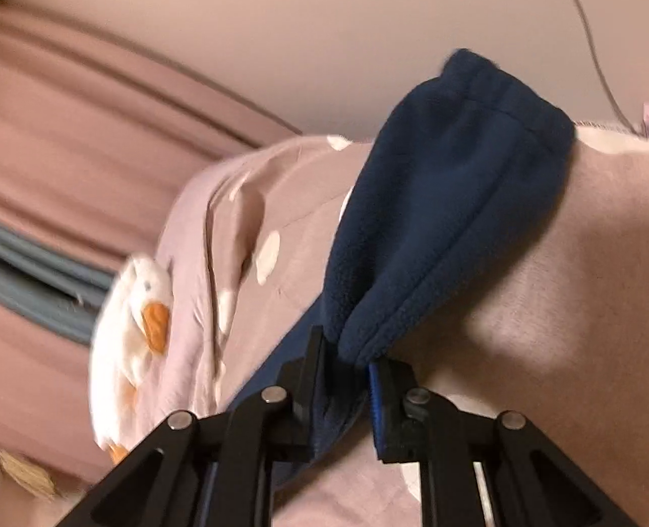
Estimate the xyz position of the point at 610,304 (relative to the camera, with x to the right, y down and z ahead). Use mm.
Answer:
(132, 20, 97)

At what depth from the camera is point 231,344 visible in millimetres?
409

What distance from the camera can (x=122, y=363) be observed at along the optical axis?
597mm

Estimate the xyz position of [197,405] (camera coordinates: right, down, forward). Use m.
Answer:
(-0.203, 0.223, 0.424)

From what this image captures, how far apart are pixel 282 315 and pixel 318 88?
807 millimetres

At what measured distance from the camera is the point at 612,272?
99mm

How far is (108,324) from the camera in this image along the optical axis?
25.63 inches

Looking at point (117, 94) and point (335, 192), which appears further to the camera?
point (117, 94)

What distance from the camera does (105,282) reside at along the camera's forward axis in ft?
3.410

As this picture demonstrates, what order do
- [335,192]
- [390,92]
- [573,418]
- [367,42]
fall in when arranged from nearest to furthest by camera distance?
[573,418] < [335,192] < [367,42] < [390,92]

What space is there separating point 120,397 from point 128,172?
83.6cm

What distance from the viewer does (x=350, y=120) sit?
992 mm

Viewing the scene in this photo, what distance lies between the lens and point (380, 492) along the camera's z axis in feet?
0.523

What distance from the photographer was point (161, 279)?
65.8 centimetres

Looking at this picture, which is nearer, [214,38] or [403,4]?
[403,4]

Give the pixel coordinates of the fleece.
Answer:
(448, 211)

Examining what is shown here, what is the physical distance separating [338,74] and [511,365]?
0.843 m

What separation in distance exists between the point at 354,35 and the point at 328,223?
20.83 inches
